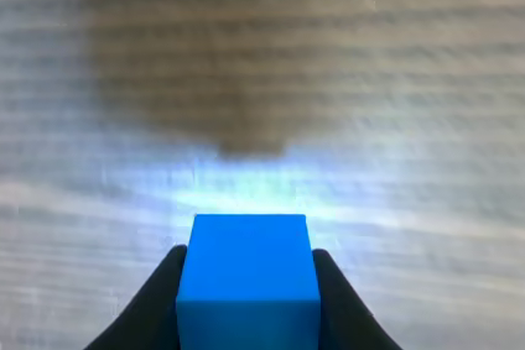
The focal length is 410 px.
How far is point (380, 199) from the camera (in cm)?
14.4
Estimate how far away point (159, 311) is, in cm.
6.9
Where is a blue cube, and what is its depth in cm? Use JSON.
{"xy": [249, 291], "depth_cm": 7.4}
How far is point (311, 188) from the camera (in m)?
0.143
